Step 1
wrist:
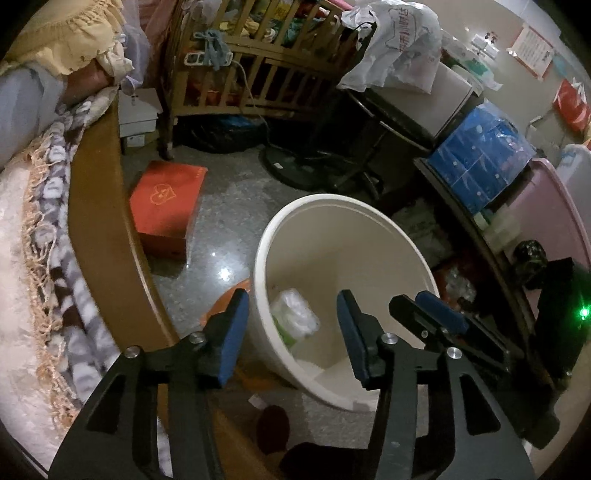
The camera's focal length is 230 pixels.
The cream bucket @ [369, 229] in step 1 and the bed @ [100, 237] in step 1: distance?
340 millimetres
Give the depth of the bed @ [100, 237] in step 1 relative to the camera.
146 millimetres
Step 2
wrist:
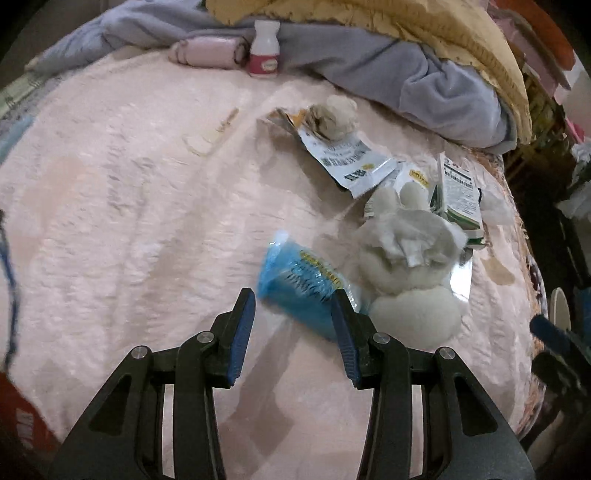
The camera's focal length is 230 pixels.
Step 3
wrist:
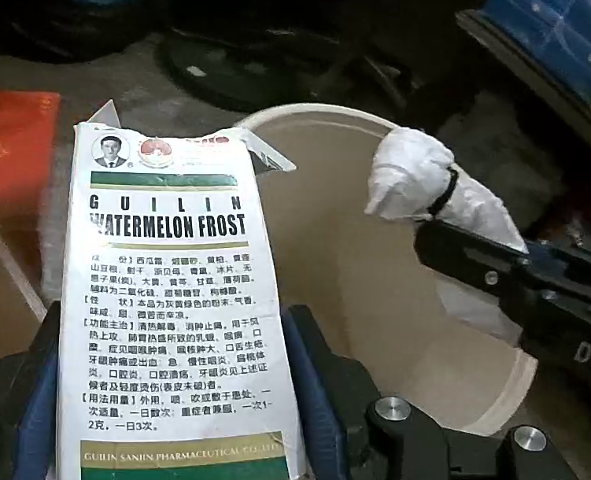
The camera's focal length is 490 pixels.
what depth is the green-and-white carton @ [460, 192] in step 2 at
182 millimetres
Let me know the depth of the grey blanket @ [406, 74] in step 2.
228 millimetres
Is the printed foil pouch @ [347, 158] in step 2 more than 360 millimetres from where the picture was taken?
nope
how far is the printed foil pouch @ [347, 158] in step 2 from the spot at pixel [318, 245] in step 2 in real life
95 millimetres
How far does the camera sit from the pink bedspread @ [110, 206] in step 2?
152 millimetres
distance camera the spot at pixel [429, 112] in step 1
736 millimetres
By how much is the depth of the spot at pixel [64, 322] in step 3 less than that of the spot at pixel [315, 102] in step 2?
180 millimetres
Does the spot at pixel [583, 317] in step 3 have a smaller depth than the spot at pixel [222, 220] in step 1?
yep
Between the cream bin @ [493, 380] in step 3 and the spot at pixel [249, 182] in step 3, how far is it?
269 millimetres
